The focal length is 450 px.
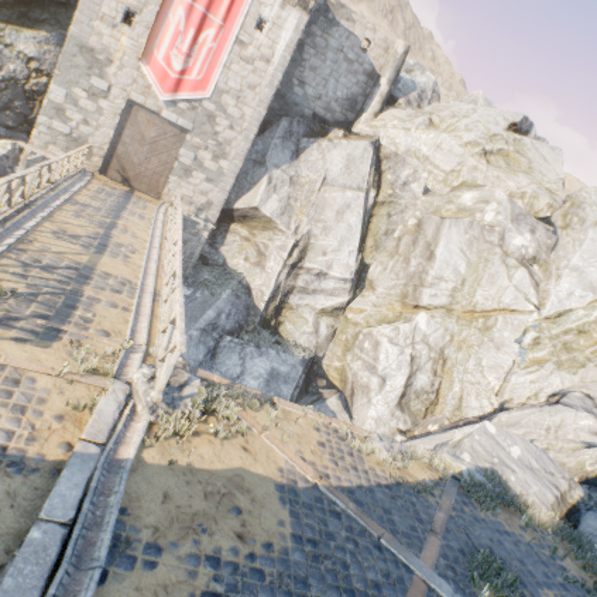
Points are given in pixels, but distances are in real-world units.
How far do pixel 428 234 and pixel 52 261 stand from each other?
59.5 feet

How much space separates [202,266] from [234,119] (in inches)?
319

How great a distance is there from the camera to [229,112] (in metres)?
23.7

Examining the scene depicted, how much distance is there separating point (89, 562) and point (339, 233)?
71.6ft

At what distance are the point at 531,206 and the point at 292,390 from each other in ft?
55.7

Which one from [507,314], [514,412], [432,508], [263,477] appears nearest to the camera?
[263,477]

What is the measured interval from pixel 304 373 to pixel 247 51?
1648 centimetres

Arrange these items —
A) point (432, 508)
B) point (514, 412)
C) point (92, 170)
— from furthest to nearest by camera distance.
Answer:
point (92, 170) → point (514, 412) → point (432, 508)

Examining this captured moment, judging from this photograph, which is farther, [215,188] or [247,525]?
[215,188]

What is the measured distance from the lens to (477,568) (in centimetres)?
806

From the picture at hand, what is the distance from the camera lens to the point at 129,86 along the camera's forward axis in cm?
2243

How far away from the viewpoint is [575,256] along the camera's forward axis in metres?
20.4

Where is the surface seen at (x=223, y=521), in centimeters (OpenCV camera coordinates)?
(-102, 317, 665)

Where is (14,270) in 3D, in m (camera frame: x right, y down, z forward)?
(-6.06, -0.63, 10.58)

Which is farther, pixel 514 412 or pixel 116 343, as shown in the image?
pixel 514 412

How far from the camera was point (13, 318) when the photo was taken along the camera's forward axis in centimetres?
887

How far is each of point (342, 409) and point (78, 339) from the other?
15.1m

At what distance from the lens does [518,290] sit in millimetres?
20555

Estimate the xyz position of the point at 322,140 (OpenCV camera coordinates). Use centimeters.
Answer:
(156, -947, 2685)

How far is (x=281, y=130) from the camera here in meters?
27.0

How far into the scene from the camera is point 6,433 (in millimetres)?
6777

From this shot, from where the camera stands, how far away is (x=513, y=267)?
2116 centimetres

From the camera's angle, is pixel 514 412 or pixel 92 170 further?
pixel 92 170
